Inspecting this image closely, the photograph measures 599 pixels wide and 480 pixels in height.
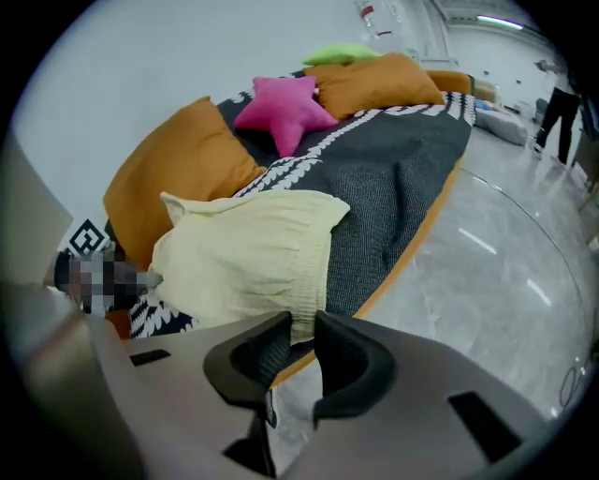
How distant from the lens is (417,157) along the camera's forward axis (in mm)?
158

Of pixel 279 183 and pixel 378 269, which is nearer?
pixel 378 269

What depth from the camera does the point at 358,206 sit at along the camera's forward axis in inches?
6.37

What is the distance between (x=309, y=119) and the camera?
0.39 m

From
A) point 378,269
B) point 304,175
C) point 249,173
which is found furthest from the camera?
point 249,173

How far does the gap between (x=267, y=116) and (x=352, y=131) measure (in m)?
0.28

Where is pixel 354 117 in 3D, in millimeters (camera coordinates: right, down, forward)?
(189, -427, 385)

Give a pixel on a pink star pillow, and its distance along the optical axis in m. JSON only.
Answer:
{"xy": [281, 112], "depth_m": 0.361}

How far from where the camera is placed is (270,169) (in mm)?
330

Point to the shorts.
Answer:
[242,257]

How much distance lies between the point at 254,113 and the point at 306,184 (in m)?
0.40

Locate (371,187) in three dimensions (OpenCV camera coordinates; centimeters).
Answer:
(9.4, -6.9, 17.0)

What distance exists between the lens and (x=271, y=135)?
0.44m

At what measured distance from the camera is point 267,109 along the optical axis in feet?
1.18

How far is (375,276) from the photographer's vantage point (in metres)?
0.13

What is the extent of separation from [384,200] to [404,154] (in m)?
0.12

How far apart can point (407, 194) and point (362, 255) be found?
0.09 metres

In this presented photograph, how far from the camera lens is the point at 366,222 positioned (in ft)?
0.49

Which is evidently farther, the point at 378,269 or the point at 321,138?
the point at 321,138
